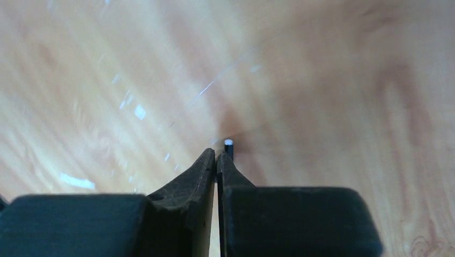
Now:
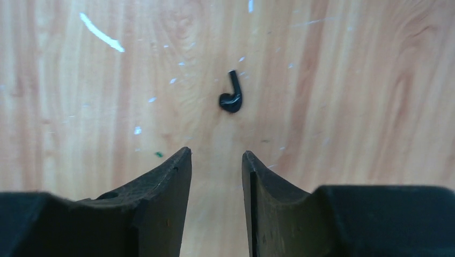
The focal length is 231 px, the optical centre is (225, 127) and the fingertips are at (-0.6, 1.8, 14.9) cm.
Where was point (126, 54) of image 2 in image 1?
[97, 185]
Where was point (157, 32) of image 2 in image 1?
[101, 165]
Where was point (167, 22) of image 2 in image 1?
[101, 156]
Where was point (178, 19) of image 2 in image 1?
[105, 151]
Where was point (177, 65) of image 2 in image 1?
[129, 181]
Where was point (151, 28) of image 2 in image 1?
[96, 164]
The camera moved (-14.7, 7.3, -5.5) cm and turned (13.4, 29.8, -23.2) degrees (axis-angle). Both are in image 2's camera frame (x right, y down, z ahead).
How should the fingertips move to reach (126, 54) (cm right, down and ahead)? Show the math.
Match in image 1: (97, 185)
Lens distortion: small
Corrected for the turn = (97, 185) rotated by (-13.4, -29.8, 23.2) degrees = (-234, 171)
Parallax in x = -234 - 126 = -360 px
Pixels from centre = -234 - 225 = -459 px
Depth = (focal length * move right - pixels from centre * move ahead) / parallax = (231 * (-14.7) - (-459) * (-5.5)) / (-360) = (-3395.7 - 2524.5) / (-360) = -5920.2 / (-360) = 16.4 cm
Right of the camera = (x - centre x) * depth / focal length = (126 - 225) * 16.4 / 231 = -7.0 cm
Down from the camera = (y - centre y) * depth / focal length = (54 - 127) * 16.4 / 231 = -5.2 cm
From the fingertips = (right, down, depth) - fingertips = (-7.0, -5.2, 16.4) - (-0.6, 1.8, 14.9) = (-6.4, -7.0, 1.5) cm
Between the fingers? no
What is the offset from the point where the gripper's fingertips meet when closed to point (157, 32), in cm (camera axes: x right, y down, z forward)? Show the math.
Match in image 1: (101, 165)
Lens distortion: small
Corrected for the turn = (101, 165) rotated by (-13.4, -29.8, 23.2) degrees = (-188, 139)
Parallax in x = -188 - 157 = -345 px
Pixels from centre = -188 - 225 = -413 px
Depth = (focal length * move right - pixels from centre * move ahead) / parallax = (231 * (-14.7) - (-413) * (-5.5)) / (-345) = (-3395.7 - 2271.5) / (-345) = -5667.2 / (-345) = 16.4 cm
Right of the camera = (x - centre x) * depth / focal length = (157 - 225) * 16.4 / 231 = -4.8 cm
Down from the camera = (y - centre y) * depth / focal length = (32 - 127) * 16.4 / 231 = -6.7 cm
From the fingertips = (right, down, depth) - fingertips = (-4.8, -6.7, 16.4) - (-0.6, 1.8, 14.9) = (-4.2, -8.5, 1.5) cm
Between the fingers? no
